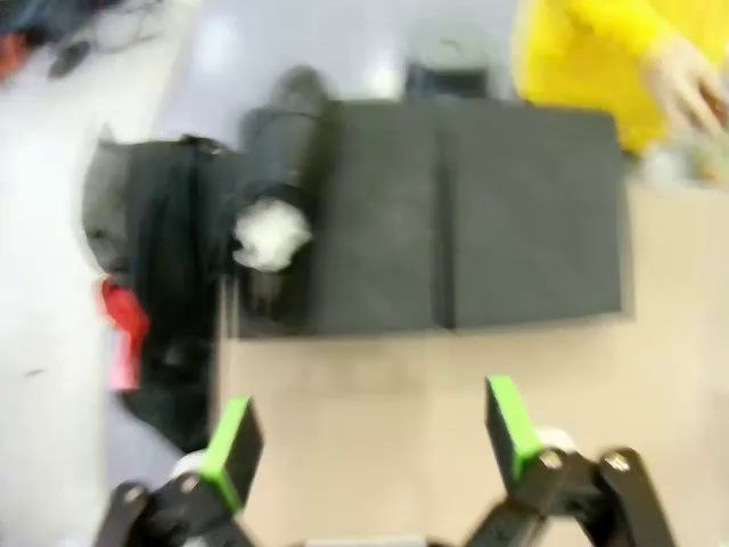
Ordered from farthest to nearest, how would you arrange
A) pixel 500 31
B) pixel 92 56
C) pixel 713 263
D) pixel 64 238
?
pixel 92 56
pixel 500 31
pixel 64 238
pixel 713 263

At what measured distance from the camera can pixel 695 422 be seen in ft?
1.372

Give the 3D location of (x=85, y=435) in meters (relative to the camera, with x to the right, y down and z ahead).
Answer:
(-1.122, 0.619, 1.297)

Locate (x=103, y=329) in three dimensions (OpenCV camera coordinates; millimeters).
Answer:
(-1065, 199, 1425)

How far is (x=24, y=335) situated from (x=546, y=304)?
204.6 cm

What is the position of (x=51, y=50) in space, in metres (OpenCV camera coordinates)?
(-2.307, -1.677, 2.029)

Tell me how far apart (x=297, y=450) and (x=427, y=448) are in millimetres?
145

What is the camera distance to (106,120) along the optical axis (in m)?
1.760

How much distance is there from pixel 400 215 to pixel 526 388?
24.5 cm

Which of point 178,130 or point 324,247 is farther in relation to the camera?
point 178,130

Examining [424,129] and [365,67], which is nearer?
[424,129]

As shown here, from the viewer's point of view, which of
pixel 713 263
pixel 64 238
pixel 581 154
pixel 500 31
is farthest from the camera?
pixel 500 31

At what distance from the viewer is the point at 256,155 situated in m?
0.357

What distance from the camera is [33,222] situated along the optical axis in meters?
1.593

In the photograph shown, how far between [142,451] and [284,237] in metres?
1.386

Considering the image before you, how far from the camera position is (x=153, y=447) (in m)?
1.296

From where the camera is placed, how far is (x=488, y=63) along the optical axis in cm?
115.5

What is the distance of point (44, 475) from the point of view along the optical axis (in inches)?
48.82

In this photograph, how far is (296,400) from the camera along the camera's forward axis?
17.74 inches

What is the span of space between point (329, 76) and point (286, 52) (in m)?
0.302

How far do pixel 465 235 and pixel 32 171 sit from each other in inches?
95.05

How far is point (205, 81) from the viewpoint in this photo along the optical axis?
1786 mm

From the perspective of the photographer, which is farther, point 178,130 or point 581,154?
point 178,130
